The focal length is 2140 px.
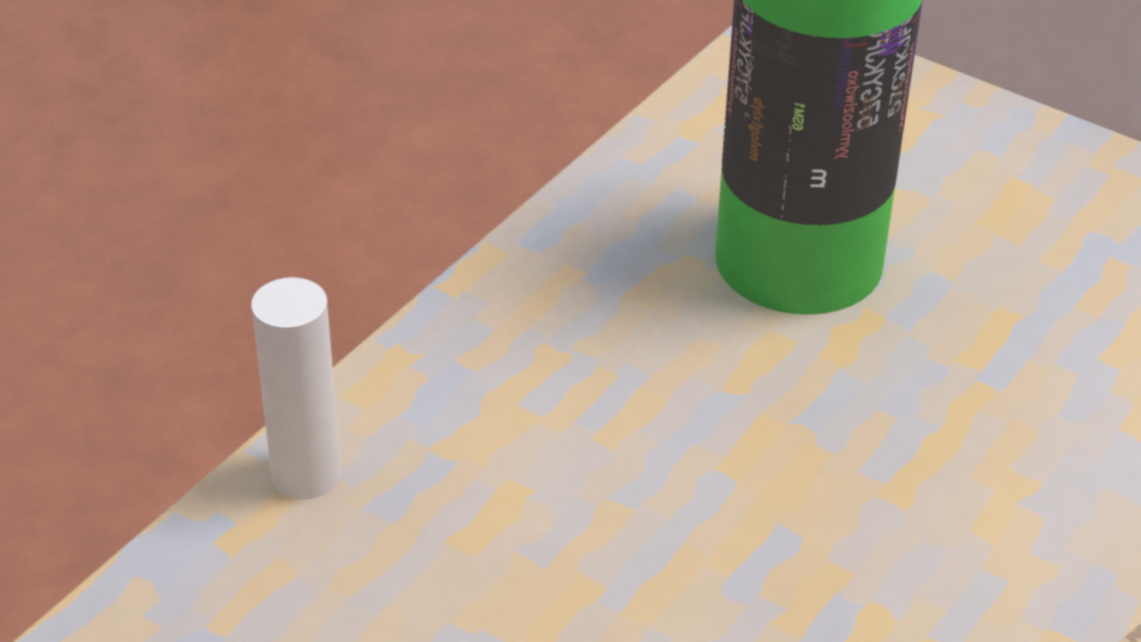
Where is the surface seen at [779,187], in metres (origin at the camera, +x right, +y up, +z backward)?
(0.069, 0.044, -0.708)

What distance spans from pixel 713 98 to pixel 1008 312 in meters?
0.157

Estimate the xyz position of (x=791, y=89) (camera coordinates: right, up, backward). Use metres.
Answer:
(0.070, 0.073, -0.681)

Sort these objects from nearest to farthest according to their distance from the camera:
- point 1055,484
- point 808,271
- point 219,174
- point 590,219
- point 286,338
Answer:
point 286,338, point 1055,484, point 808,271, point 590,219, point 219,174

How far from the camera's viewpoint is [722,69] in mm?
850

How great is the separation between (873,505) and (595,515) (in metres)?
0.088

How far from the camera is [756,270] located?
73.6 cm

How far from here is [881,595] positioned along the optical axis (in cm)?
64.7

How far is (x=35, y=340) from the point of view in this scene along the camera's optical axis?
2015mm

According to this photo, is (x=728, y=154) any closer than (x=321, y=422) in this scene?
No

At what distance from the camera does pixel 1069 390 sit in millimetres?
715

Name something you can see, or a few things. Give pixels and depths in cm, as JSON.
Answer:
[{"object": "cylinder", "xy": [297, 387], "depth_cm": 64.1}]

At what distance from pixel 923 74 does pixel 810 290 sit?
6.12 inches

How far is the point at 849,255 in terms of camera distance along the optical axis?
72.7cm

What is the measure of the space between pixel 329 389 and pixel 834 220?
0.181 m

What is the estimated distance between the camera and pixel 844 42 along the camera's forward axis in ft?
2.184

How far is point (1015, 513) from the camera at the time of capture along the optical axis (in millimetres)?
673

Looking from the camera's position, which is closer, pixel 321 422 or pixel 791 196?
pixel 321 422
